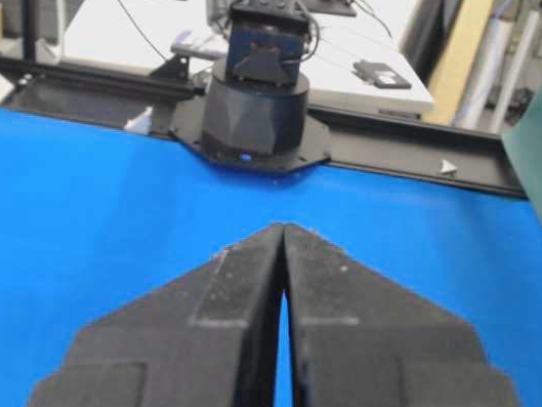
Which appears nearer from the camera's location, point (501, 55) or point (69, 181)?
point (69, 181)

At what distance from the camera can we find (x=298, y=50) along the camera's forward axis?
30.26 inches

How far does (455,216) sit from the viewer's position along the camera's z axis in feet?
2.53

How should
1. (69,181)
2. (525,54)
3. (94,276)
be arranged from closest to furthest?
(94,276)
(69,181)
(525,54)

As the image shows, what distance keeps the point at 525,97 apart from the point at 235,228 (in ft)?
7.61

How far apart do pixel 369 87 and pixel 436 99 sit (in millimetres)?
1419

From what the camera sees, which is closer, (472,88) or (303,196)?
(303,196)

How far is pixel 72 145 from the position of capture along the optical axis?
0.75m

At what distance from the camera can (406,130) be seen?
3.112 feet

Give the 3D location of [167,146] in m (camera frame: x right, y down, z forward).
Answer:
(-0.122, -0.068, 0.793)

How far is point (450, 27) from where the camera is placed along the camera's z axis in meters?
2.44

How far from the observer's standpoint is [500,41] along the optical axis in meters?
2.46

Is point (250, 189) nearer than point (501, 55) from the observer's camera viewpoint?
Yes

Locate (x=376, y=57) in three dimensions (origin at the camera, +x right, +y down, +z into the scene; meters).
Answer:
(0.215, -0.296, 1.360)

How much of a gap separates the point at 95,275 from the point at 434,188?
0.43 m

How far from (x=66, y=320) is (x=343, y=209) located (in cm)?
33.9

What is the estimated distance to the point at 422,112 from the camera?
120.4cm

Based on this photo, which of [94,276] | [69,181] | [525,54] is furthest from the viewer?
[525,54]

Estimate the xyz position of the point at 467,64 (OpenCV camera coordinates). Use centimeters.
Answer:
(73.1, -51.8, 247.8)

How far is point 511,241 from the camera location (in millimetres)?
748

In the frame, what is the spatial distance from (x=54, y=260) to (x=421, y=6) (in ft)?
6.92

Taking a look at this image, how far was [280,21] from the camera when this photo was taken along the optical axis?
756 mm

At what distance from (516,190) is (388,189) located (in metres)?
0.18
